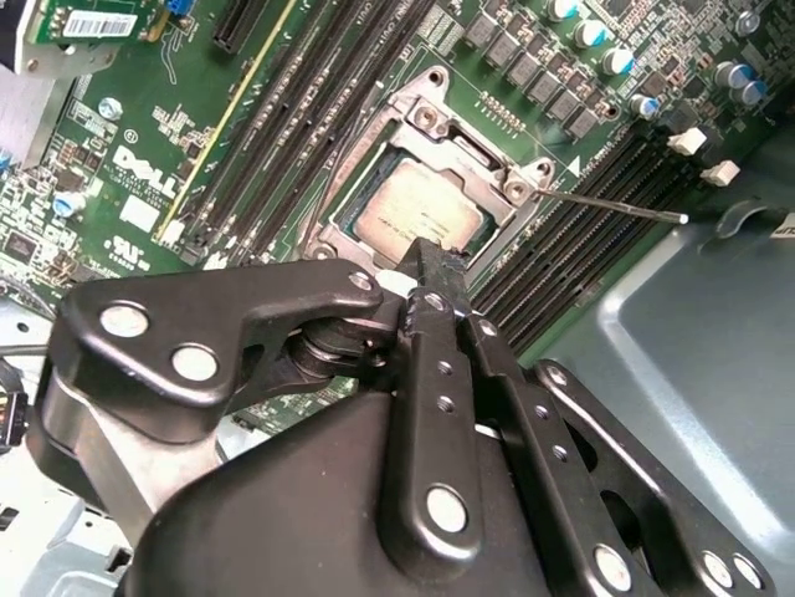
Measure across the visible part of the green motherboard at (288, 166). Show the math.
Real span ≈ 26.7 cm
Edge pixels: (39, 166), (724, 166)
Apparent span = 724 − 39 = 685 px
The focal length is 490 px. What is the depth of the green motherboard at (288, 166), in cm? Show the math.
Depth = focal length × real span / apparent span = 490 × 26.7 / 685 = 19.1 cm
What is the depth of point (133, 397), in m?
0.064
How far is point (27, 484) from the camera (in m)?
0.231
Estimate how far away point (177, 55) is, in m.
0.177
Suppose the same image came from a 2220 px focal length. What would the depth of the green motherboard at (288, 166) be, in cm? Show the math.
Depth = focal length × real span / apparent span = 2220 × 26.7 / 685 = 86.5 cm
